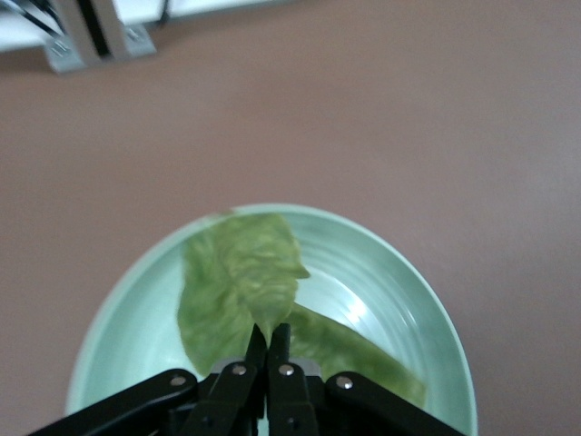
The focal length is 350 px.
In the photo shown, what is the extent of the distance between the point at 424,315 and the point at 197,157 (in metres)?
0.182

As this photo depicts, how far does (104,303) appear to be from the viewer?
19.9cm

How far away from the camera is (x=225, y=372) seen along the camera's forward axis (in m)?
0.119

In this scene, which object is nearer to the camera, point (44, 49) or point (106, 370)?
point (106, 370)

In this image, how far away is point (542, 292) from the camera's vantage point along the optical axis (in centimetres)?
24.2

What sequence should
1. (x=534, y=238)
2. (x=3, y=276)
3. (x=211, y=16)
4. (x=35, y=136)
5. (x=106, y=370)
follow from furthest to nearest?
(x=211, y=16) → (x=534, y=238) → (x=35, y=136) → (x=3, y=276) → (x=106, y=370)

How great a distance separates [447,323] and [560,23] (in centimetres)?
42.5

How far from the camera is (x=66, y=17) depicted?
0.796 feet

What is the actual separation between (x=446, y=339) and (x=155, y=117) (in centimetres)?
24.5

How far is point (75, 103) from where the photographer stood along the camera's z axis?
0.850ft

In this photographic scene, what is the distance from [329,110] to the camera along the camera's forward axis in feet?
0.956

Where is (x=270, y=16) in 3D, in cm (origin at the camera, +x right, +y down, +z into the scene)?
(-2.2, -19.7, 33.6)

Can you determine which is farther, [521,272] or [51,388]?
[521,272]

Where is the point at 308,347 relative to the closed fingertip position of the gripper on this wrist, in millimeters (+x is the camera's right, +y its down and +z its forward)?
(18, 0, 11)

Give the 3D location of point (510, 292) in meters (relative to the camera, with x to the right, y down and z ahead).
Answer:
(0.149, 0.048, 0.239)

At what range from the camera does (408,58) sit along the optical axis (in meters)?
0.337

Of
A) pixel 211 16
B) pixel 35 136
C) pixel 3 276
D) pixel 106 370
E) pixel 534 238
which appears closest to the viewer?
pixel 106 370

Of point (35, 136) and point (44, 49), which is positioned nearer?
point (35, 136)

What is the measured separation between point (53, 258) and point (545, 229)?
341 mm

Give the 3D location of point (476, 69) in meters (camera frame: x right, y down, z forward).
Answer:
(0.181, -0.151, 0.345)

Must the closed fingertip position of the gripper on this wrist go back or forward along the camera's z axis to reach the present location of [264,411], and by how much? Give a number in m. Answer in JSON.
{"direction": "back", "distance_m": 0.038}

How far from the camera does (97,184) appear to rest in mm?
232

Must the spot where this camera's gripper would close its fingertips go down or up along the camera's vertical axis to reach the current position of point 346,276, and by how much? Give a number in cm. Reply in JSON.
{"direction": "up", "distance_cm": 2.9}

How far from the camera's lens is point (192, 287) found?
7.33 inches

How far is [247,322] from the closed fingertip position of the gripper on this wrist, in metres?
0.019

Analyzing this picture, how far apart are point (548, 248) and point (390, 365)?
0.169 metres

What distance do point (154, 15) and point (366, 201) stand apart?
0.251m
